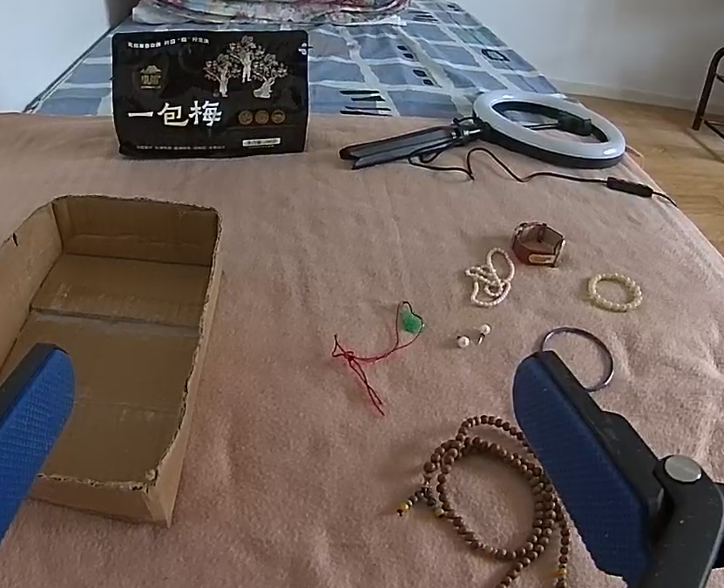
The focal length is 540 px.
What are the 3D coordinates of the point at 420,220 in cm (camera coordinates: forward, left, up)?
(56.4, -6.2, 7.6)

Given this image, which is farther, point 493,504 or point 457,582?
point 493,504

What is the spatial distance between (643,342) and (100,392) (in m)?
0.46

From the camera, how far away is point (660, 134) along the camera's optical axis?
1.71m

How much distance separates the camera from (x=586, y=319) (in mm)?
471

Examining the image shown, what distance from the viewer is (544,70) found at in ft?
6.02

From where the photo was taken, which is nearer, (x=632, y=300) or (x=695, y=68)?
(x=632, y=300)

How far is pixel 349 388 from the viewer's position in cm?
39.1

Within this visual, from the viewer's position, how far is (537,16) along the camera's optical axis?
5.541 feet

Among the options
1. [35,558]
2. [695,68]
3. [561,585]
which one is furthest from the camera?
[695,68]

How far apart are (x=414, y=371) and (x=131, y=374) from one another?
20.9cm

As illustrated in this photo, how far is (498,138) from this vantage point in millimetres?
720

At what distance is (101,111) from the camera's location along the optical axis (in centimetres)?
71.6

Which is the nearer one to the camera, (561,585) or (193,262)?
(561,585)

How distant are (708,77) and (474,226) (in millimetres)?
1819

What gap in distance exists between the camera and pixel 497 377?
0.41 m

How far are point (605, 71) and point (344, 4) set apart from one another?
1.25 m

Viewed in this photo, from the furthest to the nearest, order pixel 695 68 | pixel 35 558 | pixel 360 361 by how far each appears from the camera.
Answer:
pixel 695 68, pixel 360 361, pixel 35 558

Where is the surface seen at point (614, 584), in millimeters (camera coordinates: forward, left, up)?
(286, -168, -195)

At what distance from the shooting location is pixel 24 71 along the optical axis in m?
0.71

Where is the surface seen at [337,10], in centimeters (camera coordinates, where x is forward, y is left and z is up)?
(117.2, 4.6, 68.0)

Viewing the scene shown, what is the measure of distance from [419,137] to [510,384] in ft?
1.24

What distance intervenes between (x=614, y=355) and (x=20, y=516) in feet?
1.55
